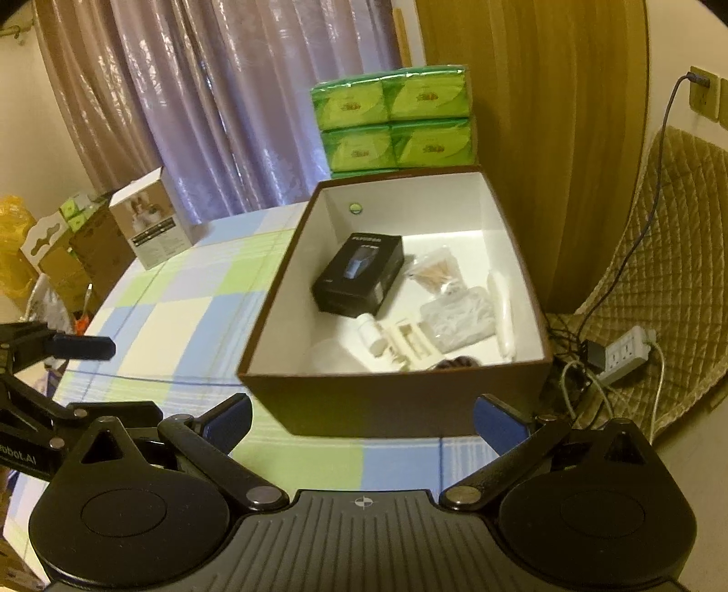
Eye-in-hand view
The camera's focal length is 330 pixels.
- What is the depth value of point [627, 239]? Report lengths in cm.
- 58.0 cm.
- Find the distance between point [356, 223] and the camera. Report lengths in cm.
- 53.9 cm.
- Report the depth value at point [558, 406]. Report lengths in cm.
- 56.8 cm.
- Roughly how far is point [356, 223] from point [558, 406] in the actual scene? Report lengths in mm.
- 509 mm.
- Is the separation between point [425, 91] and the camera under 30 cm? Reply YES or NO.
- NO.
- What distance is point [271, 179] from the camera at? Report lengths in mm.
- 1493 mm.
